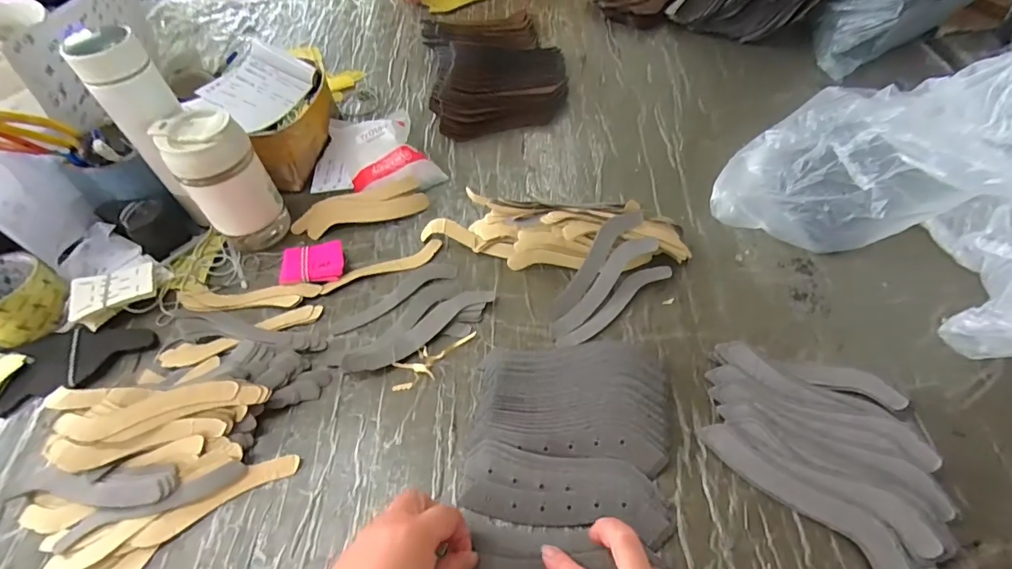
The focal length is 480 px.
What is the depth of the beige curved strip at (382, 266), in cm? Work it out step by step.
Edge pixels: (320, 294), (441, 246)
Real size ≈ 15.3 cm
Apparent size = √((441 - 320)² + (294 - 246)²) = 130 px
Depth = focal length · real size / apparent size = 480 · 15.3 / 130 = 56.5 cm
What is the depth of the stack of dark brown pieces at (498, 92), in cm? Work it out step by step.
Edge pixels: (432, 92), (567, 92)
Real size ≈ 20.5 cm
Apparent size = 567 - 432 = 135 px
Depth = focal length · real size / apparent size = 480 · 20.5 / 135 = 72.9 cm
